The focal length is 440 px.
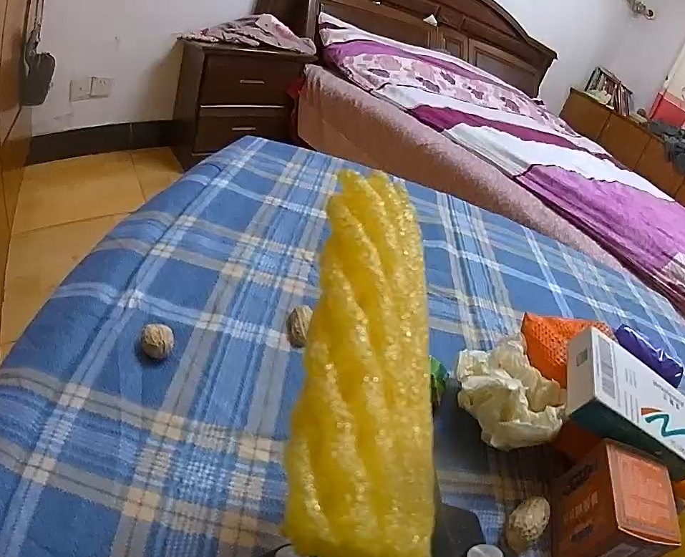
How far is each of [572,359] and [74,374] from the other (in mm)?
235

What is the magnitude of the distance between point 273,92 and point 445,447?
65.36 inches

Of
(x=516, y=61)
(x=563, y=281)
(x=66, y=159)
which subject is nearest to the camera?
(x=563, y=281)

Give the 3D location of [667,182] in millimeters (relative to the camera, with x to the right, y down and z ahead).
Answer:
(2255, -805, 2474)

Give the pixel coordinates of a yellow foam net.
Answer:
(365, 386)

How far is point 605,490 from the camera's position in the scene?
14.0 cm

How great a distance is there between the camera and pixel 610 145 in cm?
281.2

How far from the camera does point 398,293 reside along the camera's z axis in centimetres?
10.9

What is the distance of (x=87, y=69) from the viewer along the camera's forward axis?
55.55 inches

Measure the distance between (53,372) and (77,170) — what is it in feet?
5.61

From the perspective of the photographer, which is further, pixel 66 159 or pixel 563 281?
pixel 66 159

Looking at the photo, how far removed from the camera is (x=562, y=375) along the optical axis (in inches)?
7.80

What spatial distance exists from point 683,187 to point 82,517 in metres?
3.43

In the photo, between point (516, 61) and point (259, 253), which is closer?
point (259, 253)

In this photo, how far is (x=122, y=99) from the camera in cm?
158.0

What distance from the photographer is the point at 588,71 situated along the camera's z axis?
2982 millimetres

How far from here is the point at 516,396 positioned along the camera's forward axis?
0.580 ft

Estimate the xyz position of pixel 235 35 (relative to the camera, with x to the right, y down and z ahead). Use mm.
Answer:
(-422, -938, 1465)
